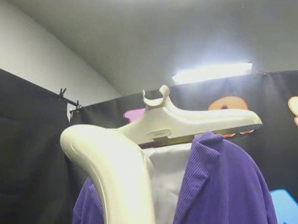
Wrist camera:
[request] In the actual world, the purple jacket at (225, 219) is how far from the point at (200, 124)? A rough figure will do. Don't use digits.
[reply] twenty centimetres
[request] Now determine: the white shirt at (166, 180) or the purple jacket at (225, 219), which is farther from the camera?
[reply] the white shirt
[request] Find the depth of the point at (95, 150). A rough figure will do. Don't use digits.
[reply] fourteen centimetres
[request] From where this photo was taken, how far away is the point at (175, 155)? A rough figure will do. Don't use digits.
[reply] thirty-five centimetres
[request] Let me know how far beyond the point at (200, 124) the point at (181, 75) sits along the viewing direction. A rough figure will do. Don't use digits.
[reply] two hundred sixty-eight centimetres
[request] depth of the point at (21, 105)
A rough figure will do. Don't use digits.
[reply] ninety-eight centimetres
[request] Which one's nearer, the point at (228, 44) or the point at (13, 137)?
[reply] the point at (13, 137)
